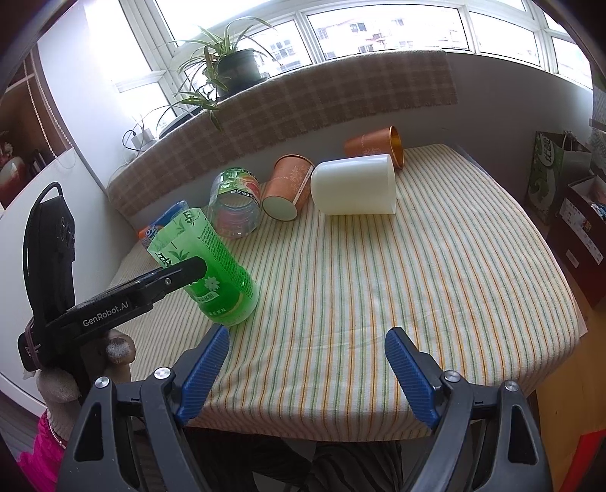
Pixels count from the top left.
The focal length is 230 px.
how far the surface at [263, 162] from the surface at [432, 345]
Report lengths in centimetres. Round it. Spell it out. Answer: Forty-seven centimetres.
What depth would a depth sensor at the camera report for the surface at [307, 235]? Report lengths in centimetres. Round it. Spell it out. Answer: Thirty centimetres.
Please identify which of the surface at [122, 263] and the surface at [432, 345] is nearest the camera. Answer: The surface at [432, 345].
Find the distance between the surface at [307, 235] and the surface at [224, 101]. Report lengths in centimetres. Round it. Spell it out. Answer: Thirty-four centimetres.
